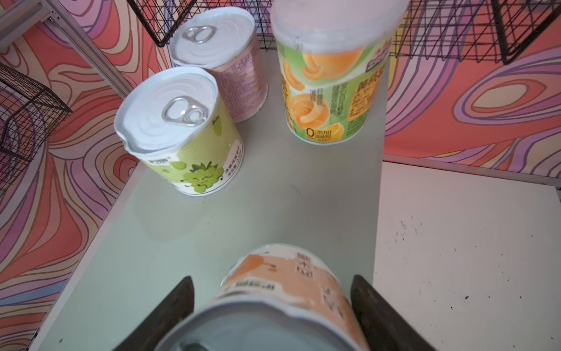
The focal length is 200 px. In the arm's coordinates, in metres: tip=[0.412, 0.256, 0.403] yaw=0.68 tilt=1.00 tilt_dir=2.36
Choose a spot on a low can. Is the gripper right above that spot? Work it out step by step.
Low can: pixel (174, 123)
Where the gripper would land: (278, 289)
Offset right in the picture ≈ -0.057 m
Offset up in the picture ≈ 0.087 m
Picture right, in the arm's axes = (cos(yaw), sin(yaw)) = (cos(0.68), sin(0.68)) = (0.778, 0.629)
Picture up, in the arm's axes = (-sin(yaw), cos(yaw)) = (-0.629, 0.778)
Move = offset right * picture right + offset up * picture up = -0.057 * (0.778, 0.629) + 0.087 * (-0.629, 0.778) = (-0.099, 0.032) m
Target = tip + move = (0.412, 0.256) + (-0.099, 0.032) = (0.313, 0.288) m
Distance to move = sqrt((-0.099)^2 + 0.032^2) = 0.104 m
Lined up (within 0.02 m)? 0.104 >= 0.02, so no
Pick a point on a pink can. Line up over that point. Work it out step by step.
Pink can: pixel (215, 43)
Where the gripper would land: (278, 289)
Offset right in the picture ≈ -0.038 m
Offset up in the picture ≈ 0.164 m
Picture right, in the arm's axes = (cos(yaw), sin(yaw)) = (cos(0.68), sin(0.68)) = (0.778, 0.629)
Picture up, in the arm's axes = (-sin(yaw), cos(yaw)) = (-0.629, 0.778)
Move = offset right * picture right + offset up * picture up = -0.038 * (0.778, 0.629) + 0.164 * (-0.629, 0.778) = (-0.133, 0.104) m
Target = tip + move = (0.412, 0.256) + (-0.133, 0.104) = (0.279, 0.360) m
Distance to move = sqrt((-0.133)^2 + 0.104^2) = 0.169 m
Lined up already (within 0.02 m)? 0.169 >= 0.02, so no
